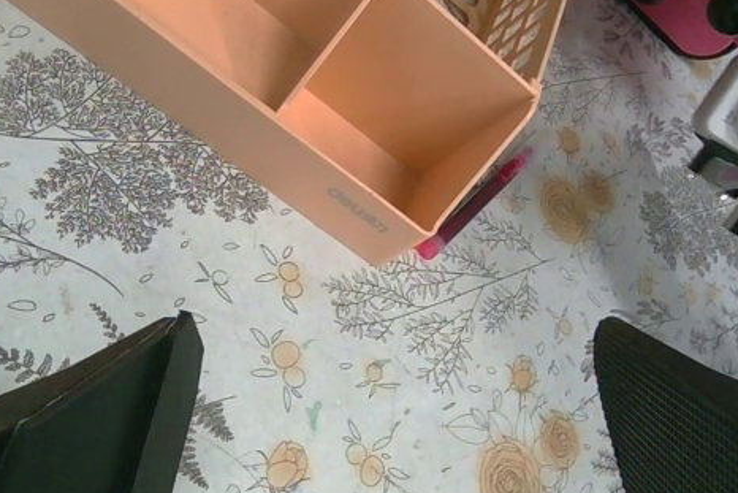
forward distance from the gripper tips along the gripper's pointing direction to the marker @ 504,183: 18.9 centimetres
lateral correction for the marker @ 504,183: right: 5.9 centimetres
